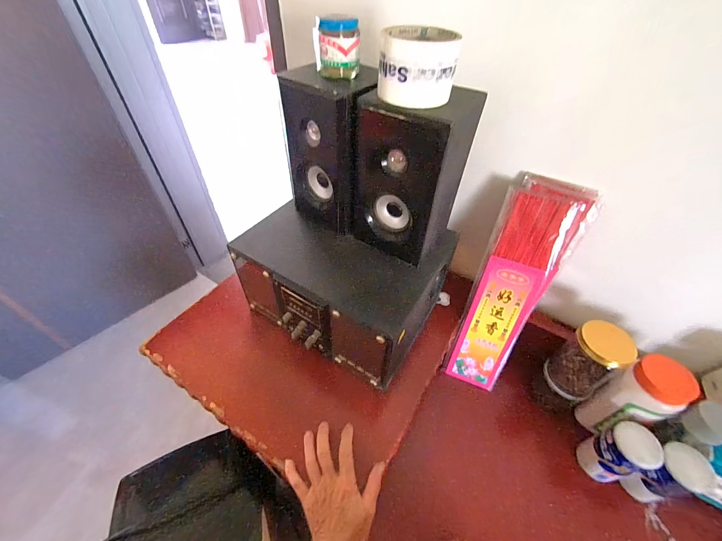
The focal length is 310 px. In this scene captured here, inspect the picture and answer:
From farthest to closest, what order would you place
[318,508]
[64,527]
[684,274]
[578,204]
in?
[64,527]
[684,274]
[578,204]
[318,508]

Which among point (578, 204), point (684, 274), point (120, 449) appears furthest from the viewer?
point (120, 449)

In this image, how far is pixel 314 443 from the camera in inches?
17.75

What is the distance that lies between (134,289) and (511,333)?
1.716 m

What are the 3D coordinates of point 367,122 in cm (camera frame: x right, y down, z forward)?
(0.8, -18.0, 37.7)

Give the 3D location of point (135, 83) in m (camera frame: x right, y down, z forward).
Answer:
(-0.833, -0.691, 1.143)

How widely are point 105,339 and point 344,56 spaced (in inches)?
69.59

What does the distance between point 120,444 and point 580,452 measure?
1837mm

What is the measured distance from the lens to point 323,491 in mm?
408

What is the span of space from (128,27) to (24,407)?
158.9cm

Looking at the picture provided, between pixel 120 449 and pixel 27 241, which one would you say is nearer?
pixel 27 241

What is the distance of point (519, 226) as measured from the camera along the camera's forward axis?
20.52 inches

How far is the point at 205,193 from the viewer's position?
157.0cm

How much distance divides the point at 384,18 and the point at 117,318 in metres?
1.722

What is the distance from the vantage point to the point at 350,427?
1.503ft

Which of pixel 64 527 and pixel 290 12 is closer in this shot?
pixel 290 12

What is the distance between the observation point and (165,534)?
1.673 feet

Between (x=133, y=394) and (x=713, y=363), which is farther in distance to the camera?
(x=133, y=394)

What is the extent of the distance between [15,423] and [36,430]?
0.266 feet

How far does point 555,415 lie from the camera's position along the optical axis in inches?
24.02

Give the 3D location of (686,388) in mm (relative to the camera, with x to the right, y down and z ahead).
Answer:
(503, 182, 479)

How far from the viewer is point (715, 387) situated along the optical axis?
51.6 centimetres

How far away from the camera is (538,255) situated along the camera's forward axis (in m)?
0.523
